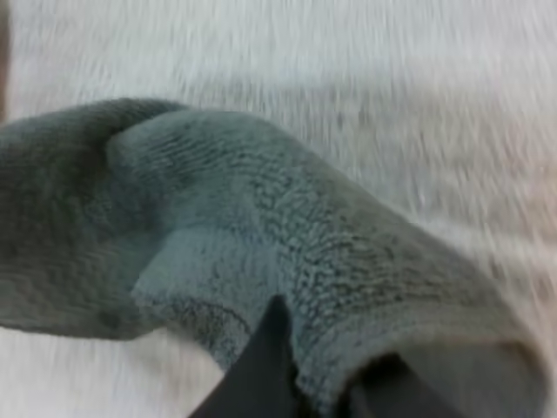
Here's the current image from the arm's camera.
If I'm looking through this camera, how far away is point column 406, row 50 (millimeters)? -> 246 millimetres.
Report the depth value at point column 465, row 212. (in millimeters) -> 236 millimetres.
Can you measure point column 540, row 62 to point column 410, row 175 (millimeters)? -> 70 millimetres.
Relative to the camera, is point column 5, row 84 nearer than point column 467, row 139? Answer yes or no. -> No.
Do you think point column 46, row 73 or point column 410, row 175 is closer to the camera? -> Point column 410, row 175.
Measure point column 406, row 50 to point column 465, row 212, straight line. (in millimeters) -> 79 millimetres.
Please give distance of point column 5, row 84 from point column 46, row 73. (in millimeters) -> 42 millimetres.
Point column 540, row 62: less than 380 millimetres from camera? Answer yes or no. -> Yes.
